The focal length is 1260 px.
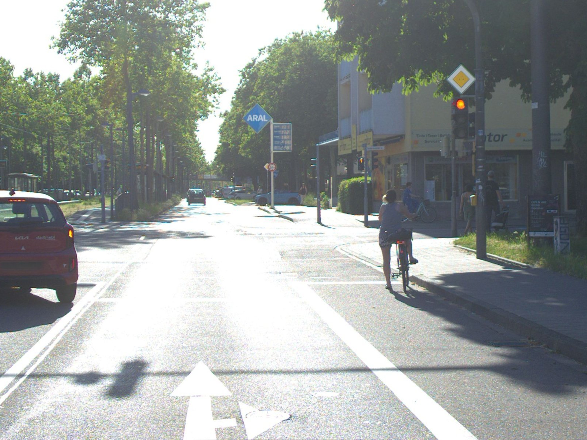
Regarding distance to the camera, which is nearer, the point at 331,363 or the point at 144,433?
the point at 144,433

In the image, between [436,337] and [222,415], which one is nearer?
[222,415]

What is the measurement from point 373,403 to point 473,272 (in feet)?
38.4

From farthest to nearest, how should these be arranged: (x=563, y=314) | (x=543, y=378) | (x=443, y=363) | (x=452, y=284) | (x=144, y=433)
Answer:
(x=452, y=284) > (x=563, y=314) > (x=443, y=363) > (x=543, y=378) > (x=144, y=433)

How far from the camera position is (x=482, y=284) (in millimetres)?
18622

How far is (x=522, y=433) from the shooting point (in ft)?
26.8

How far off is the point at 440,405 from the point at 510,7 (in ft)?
64.7

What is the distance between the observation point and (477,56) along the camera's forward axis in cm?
2660

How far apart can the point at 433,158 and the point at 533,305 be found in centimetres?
4072

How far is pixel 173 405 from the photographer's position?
903cm

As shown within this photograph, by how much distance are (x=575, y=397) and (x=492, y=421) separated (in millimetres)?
1310

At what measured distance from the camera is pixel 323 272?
22.6 m

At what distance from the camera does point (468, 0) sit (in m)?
29.5

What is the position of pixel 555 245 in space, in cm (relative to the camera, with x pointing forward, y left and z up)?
(2306, -480, -46)

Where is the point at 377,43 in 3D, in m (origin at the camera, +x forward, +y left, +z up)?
(29.83, -1.99, 4.18)

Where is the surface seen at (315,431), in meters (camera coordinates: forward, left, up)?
(8.12, -0.14, -1.36)

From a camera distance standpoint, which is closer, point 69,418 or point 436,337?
point 69,418

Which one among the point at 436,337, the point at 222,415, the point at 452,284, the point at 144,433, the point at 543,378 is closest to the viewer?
the point at 144,433

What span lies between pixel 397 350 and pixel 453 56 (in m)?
15.2

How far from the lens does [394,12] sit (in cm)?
2674

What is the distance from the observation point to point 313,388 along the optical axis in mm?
10003

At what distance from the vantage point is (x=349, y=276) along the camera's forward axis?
21.7m

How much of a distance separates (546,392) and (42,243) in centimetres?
842
